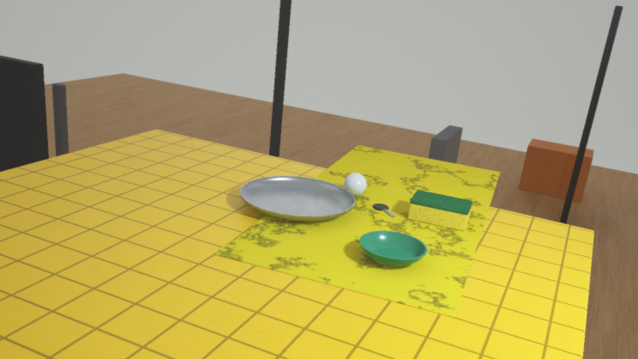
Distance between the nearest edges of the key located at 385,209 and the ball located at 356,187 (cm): 3.6
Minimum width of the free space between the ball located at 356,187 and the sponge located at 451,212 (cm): 8.8
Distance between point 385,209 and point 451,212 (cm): 11.1
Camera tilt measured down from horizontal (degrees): 18
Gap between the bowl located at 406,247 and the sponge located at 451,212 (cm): 11.4
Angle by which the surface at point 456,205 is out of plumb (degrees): 88
